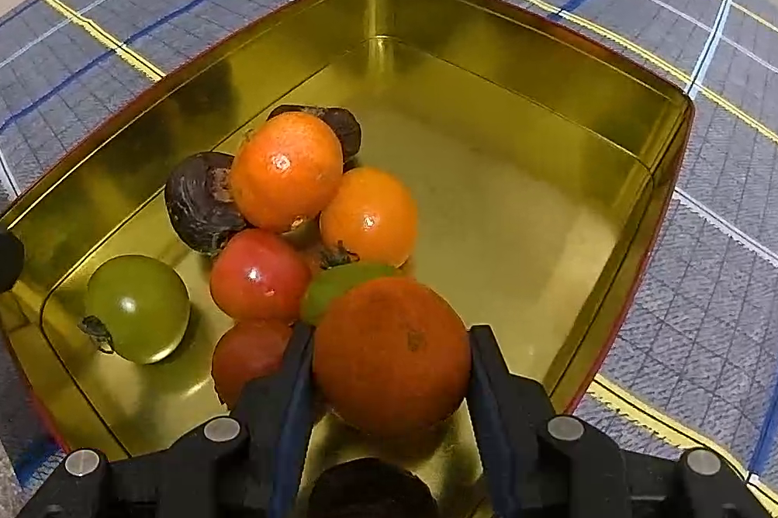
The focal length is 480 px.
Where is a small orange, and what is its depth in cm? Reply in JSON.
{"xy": [286, 168], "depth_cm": 13.9}
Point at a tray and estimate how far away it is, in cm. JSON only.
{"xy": [537, 150], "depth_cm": 21.1}
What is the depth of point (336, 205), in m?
0.154
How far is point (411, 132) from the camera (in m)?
0.217
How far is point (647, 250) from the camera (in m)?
0.122
